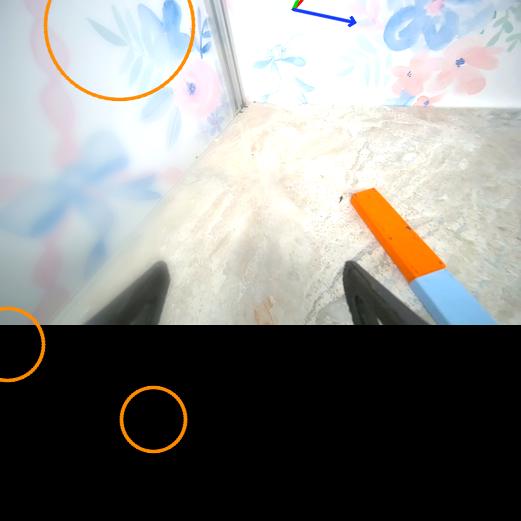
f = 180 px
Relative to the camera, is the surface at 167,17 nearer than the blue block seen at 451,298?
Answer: no
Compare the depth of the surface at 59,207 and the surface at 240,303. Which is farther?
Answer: the surface at 59,207
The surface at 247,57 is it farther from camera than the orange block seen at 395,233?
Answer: yes
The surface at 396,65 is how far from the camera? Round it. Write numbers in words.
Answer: thirty-five centimetres
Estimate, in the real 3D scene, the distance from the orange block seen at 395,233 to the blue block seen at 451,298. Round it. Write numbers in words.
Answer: five centimetres
